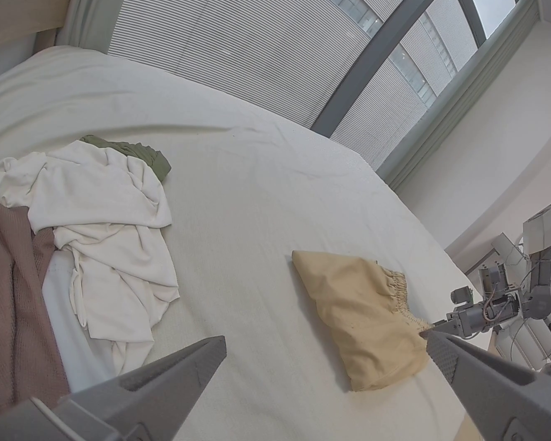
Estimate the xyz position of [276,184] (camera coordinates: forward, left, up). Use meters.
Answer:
(0.531, -0.001, 0.089)

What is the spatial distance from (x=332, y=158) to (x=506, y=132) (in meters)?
1.70

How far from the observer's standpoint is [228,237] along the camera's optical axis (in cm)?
33.9

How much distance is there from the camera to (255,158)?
578 millimetres

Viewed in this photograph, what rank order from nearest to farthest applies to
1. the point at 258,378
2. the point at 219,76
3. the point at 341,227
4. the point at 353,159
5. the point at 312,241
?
the point at 258,378 < the point at 312,241 < the point at 341,227 < the point at 219,76 < the point at 353,159

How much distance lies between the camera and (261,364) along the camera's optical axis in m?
0.22

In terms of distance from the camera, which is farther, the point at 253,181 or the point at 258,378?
the point at 253,181

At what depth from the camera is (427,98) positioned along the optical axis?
4.490ft

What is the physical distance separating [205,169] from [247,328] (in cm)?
32.2

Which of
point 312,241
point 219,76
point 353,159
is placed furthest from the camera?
point 353,159

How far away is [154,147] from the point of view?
1.330ft

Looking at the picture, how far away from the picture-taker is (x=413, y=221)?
0.97m

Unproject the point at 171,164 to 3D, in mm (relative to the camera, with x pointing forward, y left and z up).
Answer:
(394, 200, 104)

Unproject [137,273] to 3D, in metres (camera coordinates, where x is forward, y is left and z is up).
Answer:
(0.206, 0.145, -0.052)

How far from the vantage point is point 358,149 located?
1601mm

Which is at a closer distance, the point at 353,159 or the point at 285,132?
the point at 285,132

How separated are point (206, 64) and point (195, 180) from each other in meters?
0.96

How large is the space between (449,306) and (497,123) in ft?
6.17

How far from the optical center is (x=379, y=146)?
64.52 inches

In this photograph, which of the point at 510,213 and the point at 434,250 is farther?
the point at 510,213

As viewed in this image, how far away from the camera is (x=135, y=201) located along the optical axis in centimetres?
25.0

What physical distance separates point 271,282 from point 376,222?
50.7 cm

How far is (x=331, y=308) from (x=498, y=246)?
224.7cm
